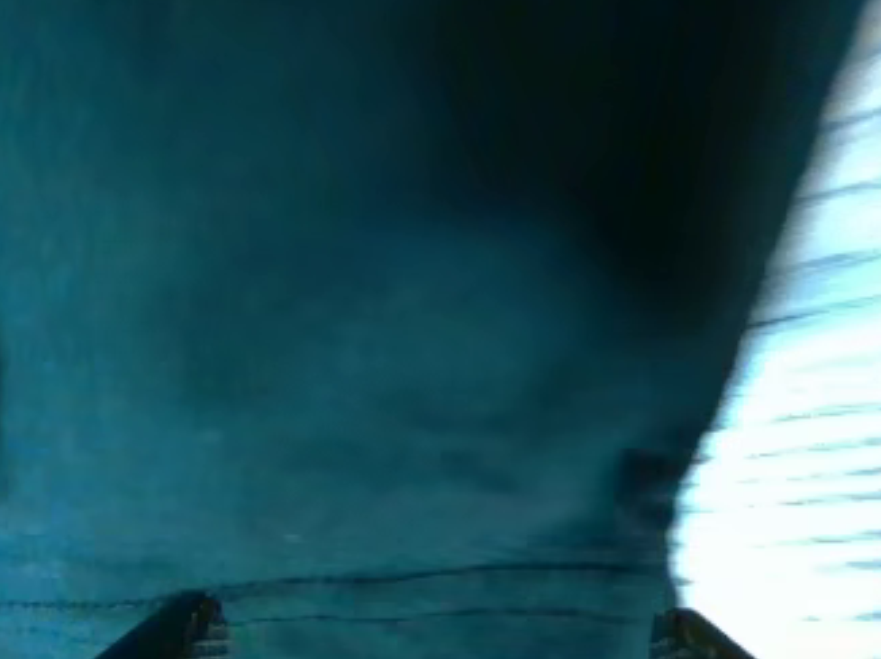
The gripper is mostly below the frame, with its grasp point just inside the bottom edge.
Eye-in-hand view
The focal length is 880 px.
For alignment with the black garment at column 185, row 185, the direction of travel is left.
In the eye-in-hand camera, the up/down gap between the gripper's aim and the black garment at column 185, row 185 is 0.046 m up.
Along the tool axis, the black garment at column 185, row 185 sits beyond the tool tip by 0.016 m.
